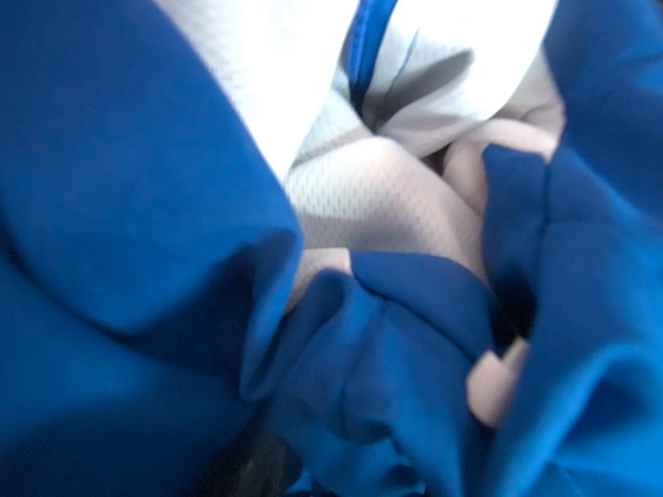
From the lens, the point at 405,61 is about 2.9 inches away.
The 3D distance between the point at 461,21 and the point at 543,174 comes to 1.6 inches.
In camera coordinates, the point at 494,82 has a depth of 2.7 inches.
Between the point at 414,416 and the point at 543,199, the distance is 2.2 inches.
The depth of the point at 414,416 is 2.4 inches.
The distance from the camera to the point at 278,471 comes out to 3.0 inches.
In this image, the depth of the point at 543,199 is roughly 2.5 inches.
